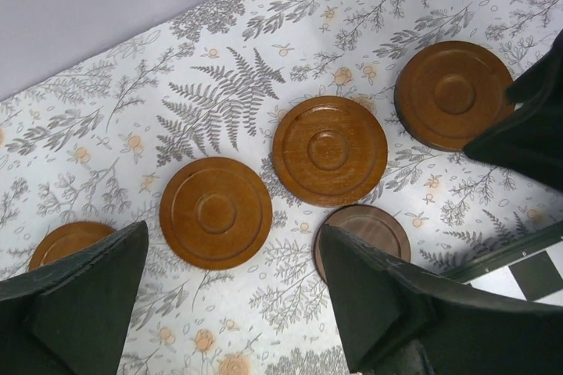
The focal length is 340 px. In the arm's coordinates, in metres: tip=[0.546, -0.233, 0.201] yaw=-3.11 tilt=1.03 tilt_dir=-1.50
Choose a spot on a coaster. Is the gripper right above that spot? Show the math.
Coaster: pixel (216, 208)
Where the gripper would land: (244, 238)
Error right in the picture ≈ -0.027 m
Error up in the picture ≈ 0.029 m
Picture right, in the arm's axes = (cos(yaw), sin(yaw)) = (cos(-3.11), sin(-3.11)) = (-1.000, -0.032)
Picture up, in the arm's axes = (-sin(yaw), cos(yaw)) = (0.032, -1.000)
Move = error right × picture right + error up × picture up = -0.027 × (-1.000, -0.032) + 0.029 × (0.032, -1.000) = (0.028, -0.028) m
New position = tip + move = (0.546, -0.233) + (0.028, -0.028) = (0.574, -0.261) m
Length of the move = √(0.028² + (-0.028)²) = 0.040 m
Lined up (within 0.02 m)? 0.040 ≥ 0.02, so no
